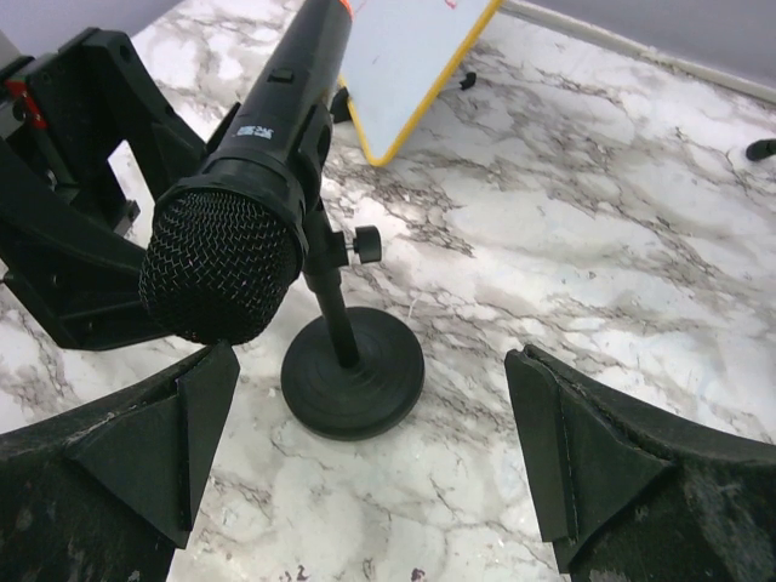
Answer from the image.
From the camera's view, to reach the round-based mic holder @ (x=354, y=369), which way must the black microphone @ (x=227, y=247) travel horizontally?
right
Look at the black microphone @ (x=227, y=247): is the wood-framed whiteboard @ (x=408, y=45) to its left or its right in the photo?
right
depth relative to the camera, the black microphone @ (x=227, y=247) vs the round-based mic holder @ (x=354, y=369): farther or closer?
closer
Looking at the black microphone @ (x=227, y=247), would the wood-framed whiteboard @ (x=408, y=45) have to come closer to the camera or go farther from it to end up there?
closer
